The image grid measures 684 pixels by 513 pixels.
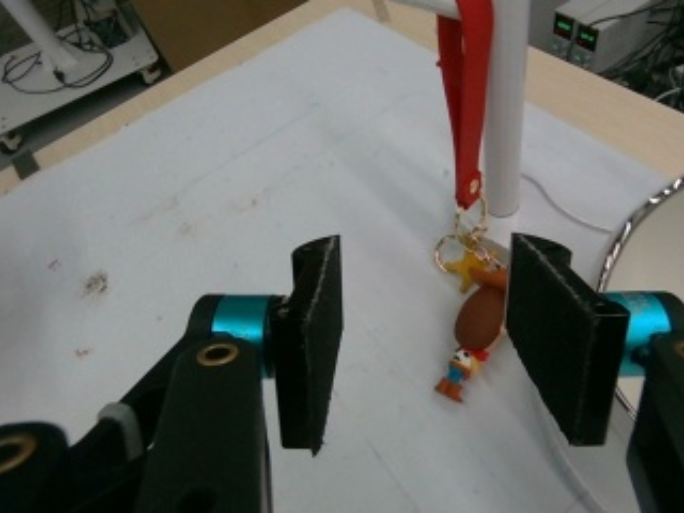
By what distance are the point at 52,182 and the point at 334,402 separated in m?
0.355

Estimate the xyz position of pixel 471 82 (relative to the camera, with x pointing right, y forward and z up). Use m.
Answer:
(0.056, 0.196, 0.075)

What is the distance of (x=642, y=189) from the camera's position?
274 millimetres

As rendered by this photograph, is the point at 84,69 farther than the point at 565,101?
Yes

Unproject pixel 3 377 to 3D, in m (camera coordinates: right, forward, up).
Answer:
(-0.220, 0.320, -0.079)

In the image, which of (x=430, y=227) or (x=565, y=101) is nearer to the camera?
(x=430, y=227)

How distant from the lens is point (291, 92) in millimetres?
432

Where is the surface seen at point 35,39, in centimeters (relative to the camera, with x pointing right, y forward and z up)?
(-111.6, 177.8, 79.4)

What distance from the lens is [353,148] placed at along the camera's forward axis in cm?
36.3

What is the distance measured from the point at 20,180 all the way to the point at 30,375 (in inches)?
9.89

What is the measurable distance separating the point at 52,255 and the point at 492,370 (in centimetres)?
34.3

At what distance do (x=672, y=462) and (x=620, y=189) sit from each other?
0.264m

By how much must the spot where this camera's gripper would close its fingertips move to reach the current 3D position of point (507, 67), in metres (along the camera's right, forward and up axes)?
(0.056, 0.088, 0.090)

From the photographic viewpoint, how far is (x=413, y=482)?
0.216 meters

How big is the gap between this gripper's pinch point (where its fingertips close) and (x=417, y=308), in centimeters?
16.1

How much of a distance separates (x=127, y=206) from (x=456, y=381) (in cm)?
30.3

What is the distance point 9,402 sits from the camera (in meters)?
0.306

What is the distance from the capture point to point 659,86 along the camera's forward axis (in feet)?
3.916

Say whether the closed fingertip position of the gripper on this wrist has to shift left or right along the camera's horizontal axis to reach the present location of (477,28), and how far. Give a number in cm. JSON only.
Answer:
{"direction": "right", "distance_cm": 3.6}

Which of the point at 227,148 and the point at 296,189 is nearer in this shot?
the point at 296,189

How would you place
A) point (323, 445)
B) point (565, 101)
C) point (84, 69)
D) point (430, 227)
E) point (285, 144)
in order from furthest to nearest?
point (84, 69) → point (285, 144) → point (565, 101) → point (430, 227) → point (323, 445)

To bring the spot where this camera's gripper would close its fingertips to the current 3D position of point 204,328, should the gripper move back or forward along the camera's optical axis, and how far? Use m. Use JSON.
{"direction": "back", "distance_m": 0.032}

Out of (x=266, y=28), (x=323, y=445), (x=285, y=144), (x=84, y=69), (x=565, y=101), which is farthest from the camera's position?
(x=84, y=69)

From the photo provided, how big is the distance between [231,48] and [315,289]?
536 millimetres

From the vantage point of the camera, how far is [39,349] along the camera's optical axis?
1.068 feet

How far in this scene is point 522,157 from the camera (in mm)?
311

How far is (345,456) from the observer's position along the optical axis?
0.231 metres
